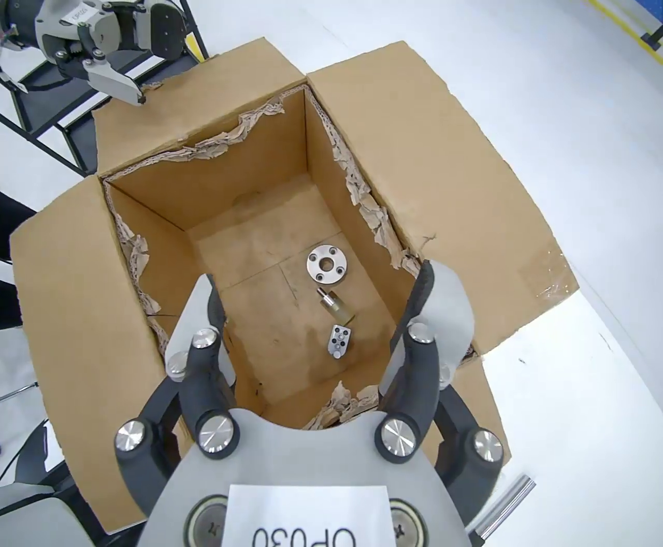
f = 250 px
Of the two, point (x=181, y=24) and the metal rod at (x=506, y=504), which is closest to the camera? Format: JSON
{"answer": "point (x=181, y=24)"}

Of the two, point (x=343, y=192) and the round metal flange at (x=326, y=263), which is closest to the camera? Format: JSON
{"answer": "point (x=343, y=192)"}

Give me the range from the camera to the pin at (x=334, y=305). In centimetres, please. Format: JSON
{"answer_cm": 34.3}

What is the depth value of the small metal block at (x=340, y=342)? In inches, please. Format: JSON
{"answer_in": 13.0}

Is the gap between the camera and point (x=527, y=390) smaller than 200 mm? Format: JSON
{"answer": false}

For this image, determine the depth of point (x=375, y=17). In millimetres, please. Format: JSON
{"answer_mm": 1329}

